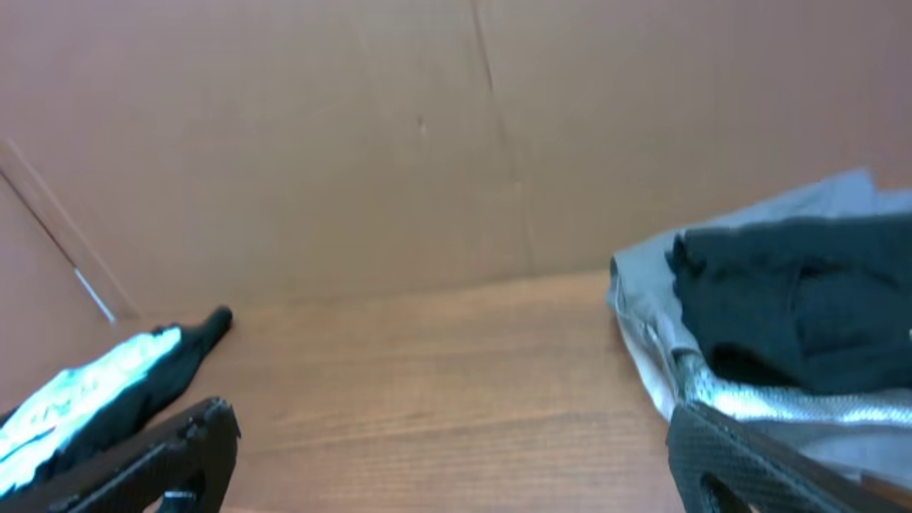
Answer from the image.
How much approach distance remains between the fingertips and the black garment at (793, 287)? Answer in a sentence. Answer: Along the tool axis, the black garment at (793, 287) sits beyond the tool tip by 23.0 cm.
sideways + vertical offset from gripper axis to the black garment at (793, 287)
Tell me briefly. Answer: You'd move 25.2 cm to the right and 9.2 cm down.
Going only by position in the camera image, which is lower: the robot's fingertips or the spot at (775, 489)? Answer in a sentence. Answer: The spot at (775, 489) is lower in the camera image.
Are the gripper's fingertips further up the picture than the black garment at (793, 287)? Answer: No.
